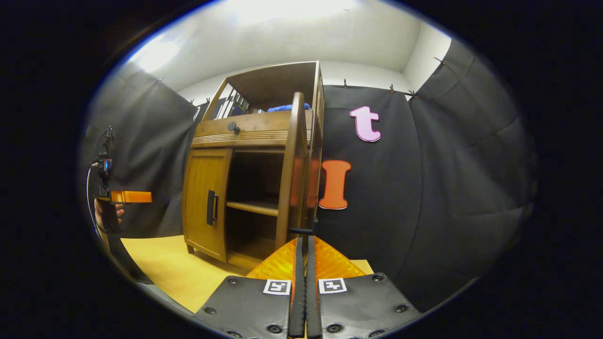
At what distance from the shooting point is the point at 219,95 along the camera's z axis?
0.690m

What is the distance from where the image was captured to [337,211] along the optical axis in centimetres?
81.9

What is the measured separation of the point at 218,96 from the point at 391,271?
1620 millimetres

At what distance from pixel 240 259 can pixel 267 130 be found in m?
0.593

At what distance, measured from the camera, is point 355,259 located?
0.738m

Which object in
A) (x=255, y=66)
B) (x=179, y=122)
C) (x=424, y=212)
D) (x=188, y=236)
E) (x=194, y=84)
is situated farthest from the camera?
(x=194, y=84)

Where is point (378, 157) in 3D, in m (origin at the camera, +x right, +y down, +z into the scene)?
(0.451, -0.109, 0.811)

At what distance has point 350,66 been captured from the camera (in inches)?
64.63

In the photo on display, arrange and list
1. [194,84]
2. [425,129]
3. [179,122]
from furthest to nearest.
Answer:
[194,84] → [179,122] → [425,129]

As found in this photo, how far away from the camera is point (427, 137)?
2.308ft

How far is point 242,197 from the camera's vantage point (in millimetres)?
645

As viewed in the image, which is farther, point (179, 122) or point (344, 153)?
point (179, 122)

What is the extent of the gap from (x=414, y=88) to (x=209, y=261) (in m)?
2.853

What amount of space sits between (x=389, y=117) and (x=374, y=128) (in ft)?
0.561

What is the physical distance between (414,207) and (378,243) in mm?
325

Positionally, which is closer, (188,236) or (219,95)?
(188,236)

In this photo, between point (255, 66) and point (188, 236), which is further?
point (255, 66)

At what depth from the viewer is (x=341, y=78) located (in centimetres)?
160.9

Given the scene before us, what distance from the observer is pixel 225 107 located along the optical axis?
664 mm

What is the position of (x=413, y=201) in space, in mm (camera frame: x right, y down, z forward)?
(660, 192, 706)

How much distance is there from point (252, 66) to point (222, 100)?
1.456m

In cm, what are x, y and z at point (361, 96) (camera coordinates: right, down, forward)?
(42.9, -63.0, 90.5)

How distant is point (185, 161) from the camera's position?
3.565ft
